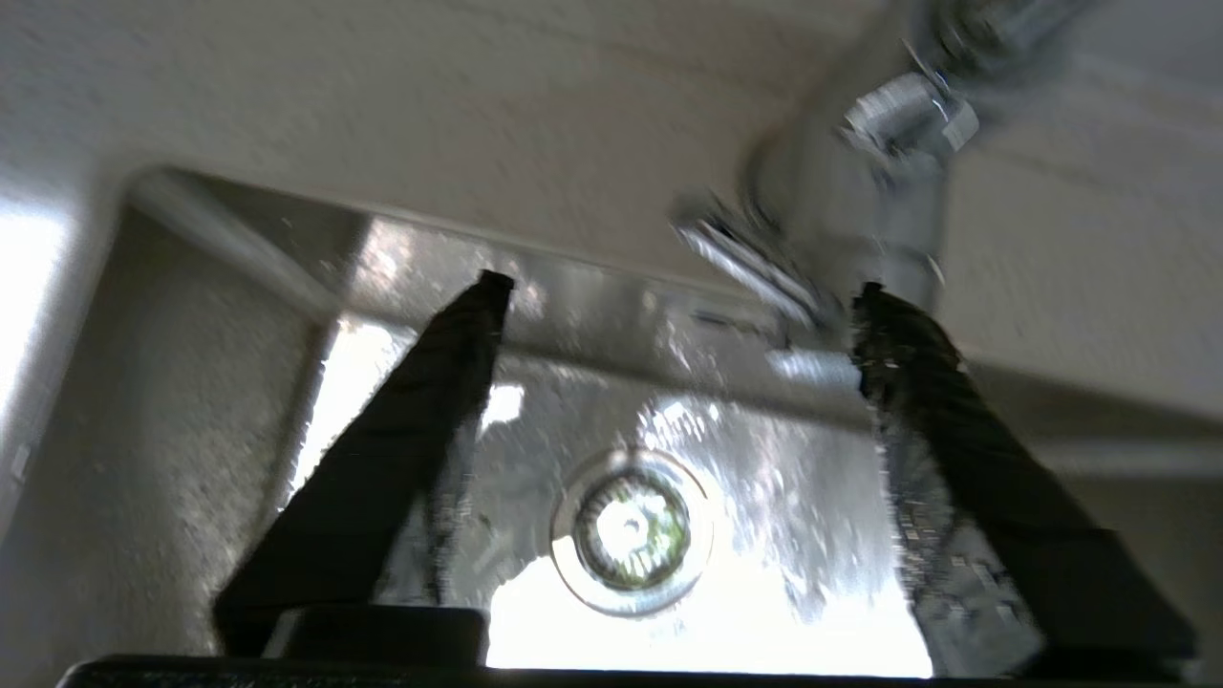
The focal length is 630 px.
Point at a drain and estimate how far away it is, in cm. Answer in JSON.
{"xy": [631, 524], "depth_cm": 45.8}
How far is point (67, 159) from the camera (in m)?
0.230
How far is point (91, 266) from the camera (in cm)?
22.8
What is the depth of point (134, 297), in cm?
25.0
